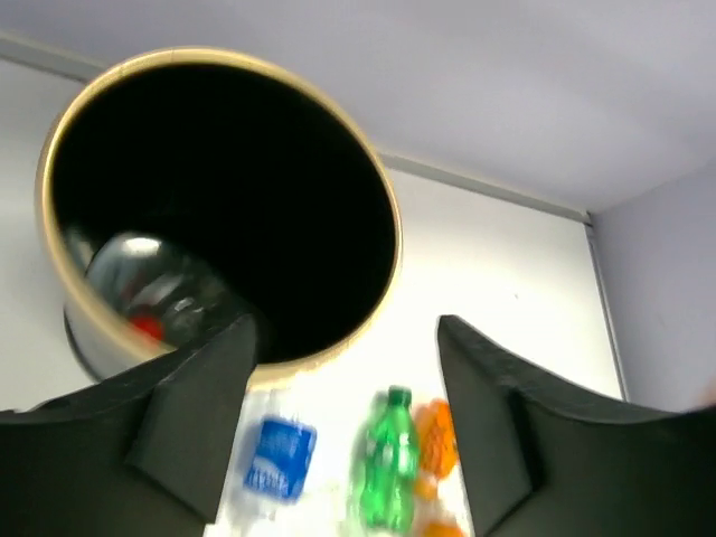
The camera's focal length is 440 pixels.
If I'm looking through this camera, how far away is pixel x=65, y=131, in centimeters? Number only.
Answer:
23.2
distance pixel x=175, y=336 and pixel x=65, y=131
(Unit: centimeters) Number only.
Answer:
25.8
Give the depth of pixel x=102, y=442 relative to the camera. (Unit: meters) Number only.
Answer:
0.064
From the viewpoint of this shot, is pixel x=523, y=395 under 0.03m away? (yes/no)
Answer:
No.
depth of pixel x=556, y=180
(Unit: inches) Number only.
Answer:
32.6
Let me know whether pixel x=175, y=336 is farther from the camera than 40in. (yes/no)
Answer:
No.
